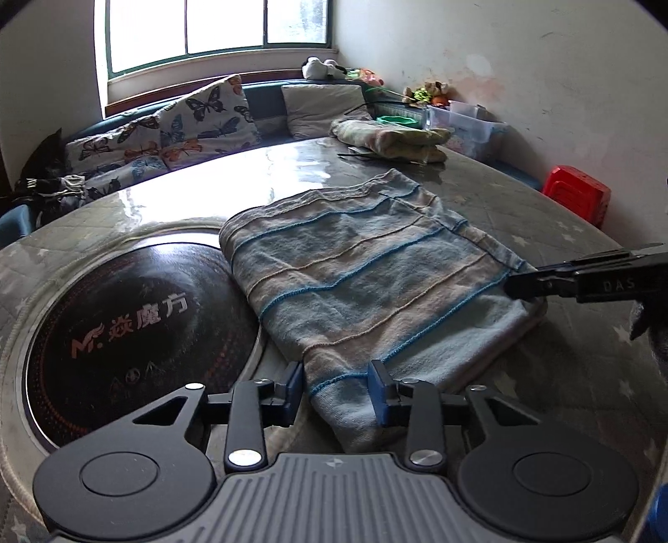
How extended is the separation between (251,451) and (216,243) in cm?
26.1

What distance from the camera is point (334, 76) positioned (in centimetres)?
189.7

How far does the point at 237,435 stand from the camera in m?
0.07

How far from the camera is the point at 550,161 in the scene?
1326 millimetres

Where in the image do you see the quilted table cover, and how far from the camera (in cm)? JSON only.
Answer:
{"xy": [543, 209], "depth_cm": 38.7}

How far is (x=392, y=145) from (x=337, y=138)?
17.3 cm

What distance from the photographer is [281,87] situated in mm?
1700

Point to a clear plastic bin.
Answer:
(468,125)

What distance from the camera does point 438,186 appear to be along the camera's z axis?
40.4 centimetres

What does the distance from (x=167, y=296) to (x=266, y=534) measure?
0.24 meters

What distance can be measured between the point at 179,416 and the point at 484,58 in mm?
2186

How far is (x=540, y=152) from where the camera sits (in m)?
1.36

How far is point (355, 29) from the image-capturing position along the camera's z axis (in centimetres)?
204.1

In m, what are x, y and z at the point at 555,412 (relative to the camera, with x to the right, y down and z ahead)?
(0.142, 0.078, 0.153)

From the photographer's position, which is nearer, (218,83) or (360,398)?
(360,398)

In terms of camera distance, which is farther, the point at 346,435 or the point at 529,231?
the point at 529,231

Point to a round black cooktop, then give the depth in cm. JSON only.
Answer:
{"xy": [125, 326], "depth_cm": 20.5}

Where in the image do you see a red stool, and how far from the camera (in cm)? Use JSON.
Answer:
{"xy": [578, 190], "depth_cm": 99.3}

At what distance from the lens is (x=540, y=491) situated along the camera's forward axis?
4.1 centimetres

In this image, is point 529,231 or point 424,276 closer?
point 424,276

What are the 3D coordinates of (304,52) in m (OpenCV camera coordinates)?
(-0.293, -2.240, 2.230)
